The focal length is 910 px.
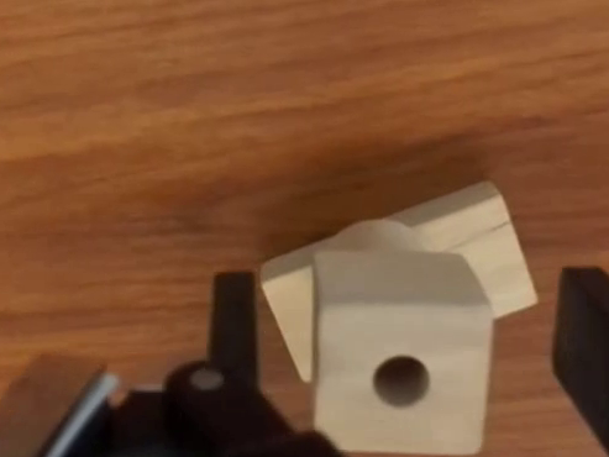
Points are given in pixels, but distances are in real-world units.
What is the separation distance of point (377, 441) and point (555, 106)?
97 millimetres

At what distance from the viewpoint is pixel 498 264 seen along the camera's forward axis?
0.690 ft

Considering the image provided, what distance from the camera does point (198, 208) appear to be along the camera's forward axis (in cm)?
22.4

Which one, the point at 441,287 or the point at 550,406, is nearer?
the point at 441,287

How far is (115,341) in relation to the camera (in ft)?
0.772

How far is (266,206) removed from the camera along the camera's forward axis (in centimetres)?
22.4

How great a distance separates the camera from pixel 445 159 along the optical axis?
0.219 m

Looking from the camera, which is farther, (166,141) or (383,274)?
(166,141)

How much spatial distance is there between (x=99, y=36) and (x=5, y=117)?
0.103 ft

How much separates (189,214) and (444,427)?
9.3 centimetres

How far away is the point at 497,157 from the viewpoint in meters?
0.219

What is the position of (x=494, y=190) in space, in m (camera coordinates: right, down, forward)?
(0.044, -0.009, 0.211)

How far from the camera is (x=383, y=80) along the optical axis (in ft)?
0.702

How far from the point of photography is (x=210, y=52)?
0.698 ft

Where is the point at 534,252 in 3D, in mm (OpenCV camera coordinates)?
(56, 6, 226)

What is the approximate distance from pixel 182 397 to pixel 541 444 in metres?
0.150

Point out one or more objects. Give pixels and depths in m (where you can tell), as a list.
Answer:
- cube [405,371]: 0.164 m
- cylinder [377,236]

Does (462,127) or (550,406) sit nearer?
(462,127)
